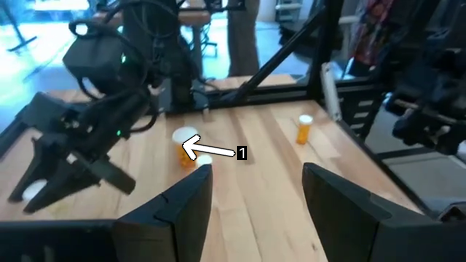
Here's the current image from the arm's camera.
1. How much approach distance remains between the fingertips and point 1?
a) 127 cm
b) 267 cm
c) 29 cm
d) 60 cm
c
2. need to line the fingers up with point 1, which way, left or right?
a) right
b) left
b
